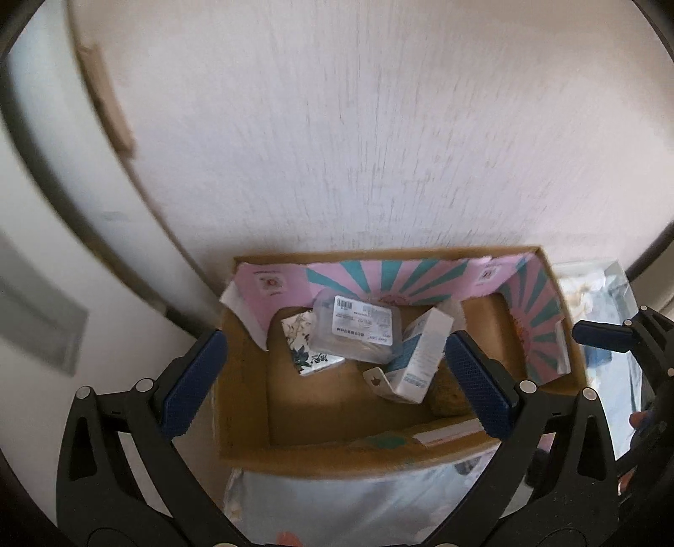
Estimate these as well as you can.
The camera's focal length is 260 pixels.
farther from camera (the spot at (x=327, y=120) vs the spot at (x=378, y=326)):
spot at (x=378, y=326)
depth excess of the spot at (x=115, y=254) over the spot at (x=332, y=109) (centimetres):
3.5
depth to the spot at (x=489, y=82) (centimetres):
10.1
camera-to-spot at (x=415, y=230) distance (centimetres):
21.3
